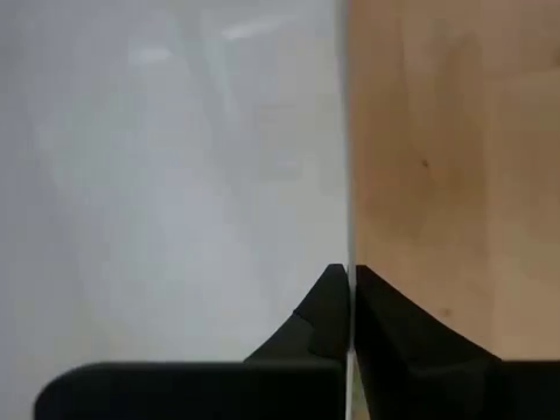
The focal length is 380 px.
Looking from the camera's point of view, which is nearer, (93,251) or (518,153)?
(518,153)

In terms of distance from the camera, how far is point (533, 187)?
0.699ft

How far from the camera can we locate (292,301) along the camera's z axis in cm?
33.4

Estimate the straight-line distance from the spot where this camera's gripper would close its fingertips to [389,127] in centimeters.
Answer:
17.6

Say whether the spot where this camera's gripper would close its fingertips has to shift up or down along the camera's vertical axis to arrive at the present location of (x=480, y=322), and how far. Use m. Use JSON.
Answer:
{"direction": "down", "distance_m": 0.058}

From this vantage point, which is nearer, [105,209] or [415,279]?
[415,279]

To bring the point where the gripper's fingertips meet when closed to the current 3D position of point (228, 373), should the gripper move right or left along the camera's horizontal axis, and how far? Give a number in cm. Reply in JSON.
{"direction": "left", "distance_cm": 2.6}

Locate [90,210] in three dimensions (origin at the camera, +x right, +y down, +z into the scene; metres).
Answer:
(-0.190, 0.001, 0.401)

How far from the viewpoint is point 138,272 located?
0.393 m

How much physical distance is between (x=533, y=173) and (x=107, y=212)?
0.371m

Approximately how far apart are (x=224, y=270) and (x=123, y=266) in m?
0.114

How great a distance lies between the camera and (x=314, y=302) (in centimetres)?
7.6

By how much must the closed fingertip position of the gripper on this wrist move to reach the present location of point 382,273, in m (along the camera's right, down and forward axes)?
(0.057, 0.029, 0.176)

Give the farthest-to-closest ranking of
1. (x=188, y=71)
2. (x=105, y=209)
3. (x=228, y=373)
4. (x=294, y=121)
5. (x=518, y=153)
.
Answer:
(x=105, y=209), (x=188, y=71), (x=294, y=121), (x=518, y=153), (x=228, y=373)

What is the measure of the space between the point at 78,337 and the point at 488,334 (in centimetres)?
41.1

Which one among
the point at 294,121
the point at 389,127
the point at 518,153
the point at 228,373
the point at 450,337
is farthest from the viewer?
the point at 294,121

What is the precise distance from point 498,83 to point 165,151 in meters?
0.278

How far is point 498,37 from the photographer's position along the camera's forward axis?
8.18 inches

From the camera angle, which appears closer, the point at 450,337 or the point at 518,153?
the point at 450,337

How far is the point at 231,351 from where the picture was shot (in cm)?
36.6

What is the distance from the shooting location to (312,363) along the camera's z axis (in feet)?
0.113

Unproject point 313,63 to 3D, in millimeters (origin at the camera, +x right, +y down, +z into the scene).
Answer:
(25, -108, 277)

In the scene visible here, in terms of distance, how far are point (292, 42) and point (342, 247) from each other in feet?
0.529

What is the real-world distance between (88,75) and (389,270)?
32.7cm

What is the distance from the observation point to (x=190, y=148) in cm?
34.9

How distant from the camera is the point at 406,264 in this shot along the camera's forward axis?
10.64 inches

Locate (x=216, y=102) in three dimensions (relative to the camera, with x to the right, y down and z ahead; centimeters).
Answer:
(-5.3, -9.2, 33.0)
